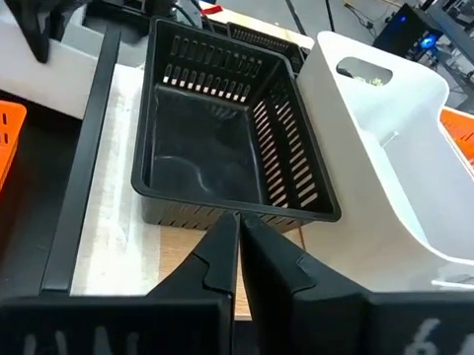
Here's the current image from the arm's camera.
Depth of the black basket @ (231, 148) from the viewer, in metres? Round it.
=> 0.25 metres
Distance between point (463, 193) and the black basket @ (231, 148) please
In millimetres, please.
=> 178 millimetres
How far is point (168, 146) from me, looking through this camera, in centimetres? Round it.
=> 23 centimetres
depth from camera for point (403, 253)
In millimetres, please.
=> 160 millimetres
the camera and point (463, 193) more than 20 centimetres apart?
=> Yep
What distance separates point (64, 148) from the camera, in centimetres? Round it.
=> 36 centimetres
